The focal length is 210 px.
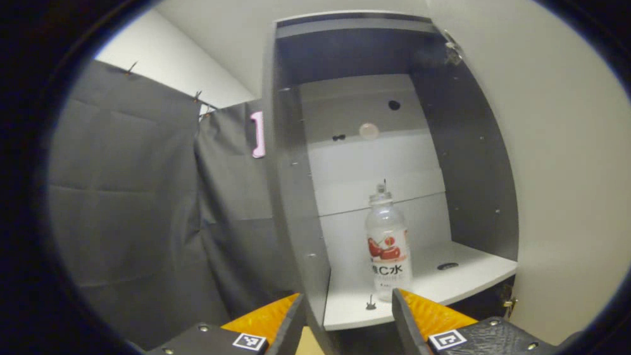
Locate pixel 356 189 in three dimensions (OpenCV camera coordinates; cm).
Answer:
(10.6, 3.5, 51.3)

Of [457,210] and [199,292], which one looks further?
[199,292]

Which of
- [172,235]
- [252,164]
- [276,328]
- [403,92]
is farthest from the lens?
[252,164]

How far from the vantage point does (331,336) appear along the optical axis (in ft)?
0.782

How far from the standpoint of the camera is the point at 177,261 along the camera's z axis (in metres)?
0.704

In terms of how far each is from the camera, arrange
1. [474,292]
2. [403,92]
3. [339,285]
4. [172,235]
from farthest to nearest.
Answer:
[172,235] > [403,92] > [339,285] > [474,292]

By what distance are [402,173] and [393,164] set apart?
37mm

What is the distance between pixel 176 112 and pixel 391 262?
1387 mm

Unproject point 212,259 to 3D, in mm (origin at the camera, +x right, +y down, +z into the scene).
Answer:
(-553, 468, 884)

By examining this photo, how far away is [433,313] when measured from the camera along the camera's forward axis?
0.081 metres

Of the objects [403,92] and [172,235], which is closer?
[403,92]

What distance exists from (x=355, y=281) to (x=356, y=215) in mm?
194

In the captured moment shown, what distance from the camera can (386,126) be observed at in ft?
1.718

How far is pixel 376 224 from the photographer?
28.1 centimetres

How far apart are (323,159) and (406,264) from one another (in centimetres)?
36.2

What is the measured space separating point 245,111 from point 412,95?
104.9 cm

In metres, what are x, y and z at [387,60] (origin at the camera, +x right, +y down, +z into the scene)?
(0.197, -0.398, 0.476)

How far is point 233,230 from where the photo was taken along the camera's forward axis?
2.986 feet

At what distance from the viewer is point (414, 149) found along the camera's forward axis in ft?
1.650

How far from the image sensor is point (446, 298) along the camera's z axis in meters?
0.212

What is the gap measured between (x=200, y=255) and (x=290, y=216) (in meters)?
0.888

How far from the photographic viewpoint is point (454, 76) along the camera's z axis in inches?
12.23
